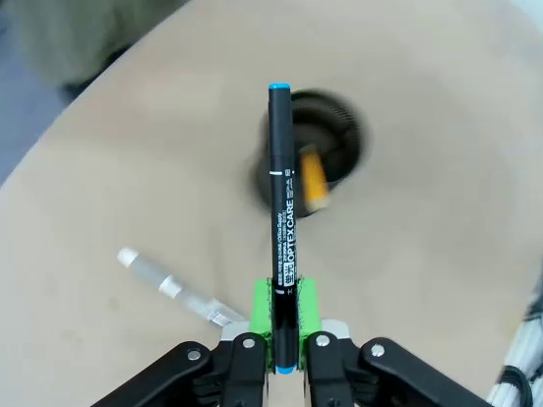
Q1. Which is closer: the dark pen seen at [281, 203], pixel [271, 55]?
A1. dark pen seen at [281, 203]

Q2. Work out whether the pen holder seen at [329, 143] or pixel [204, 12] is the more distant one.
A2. pixel [204, 12]

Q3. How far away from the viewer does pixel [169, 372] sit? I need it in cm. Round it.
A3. 9

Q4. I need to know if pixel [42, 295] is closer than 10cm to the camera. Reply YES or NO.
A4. NO.

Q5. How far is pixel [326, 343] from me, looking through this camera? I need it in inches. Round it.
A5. 4

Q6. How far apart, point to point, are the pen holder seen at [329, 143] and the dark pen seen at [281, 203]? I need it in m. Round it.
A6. 0.16

